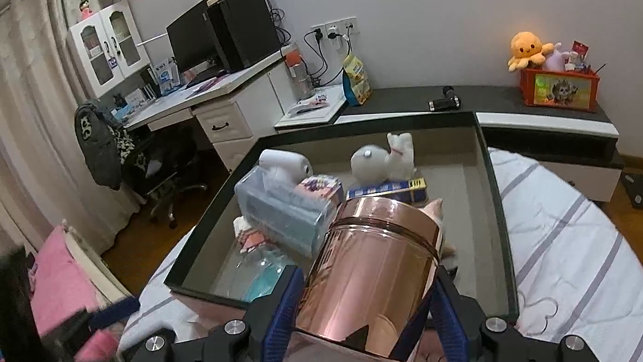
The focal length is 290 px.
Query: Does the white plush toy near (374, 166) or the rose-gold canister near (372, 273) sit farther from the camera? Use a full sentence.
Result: Of the white plush toy near (374, 166) and the rose-gold canister near (372, 273), the one farther from the camera is the white plush toy.
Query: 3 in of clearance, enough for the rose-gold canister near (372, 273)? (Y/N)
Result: Y
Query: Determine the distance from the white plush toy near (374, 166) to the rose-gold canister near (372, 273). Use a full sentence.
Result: The segment joining the white plush toy near (374, 166) and the rose-gold canister near (372, 273) has a length of 20.3 cm.
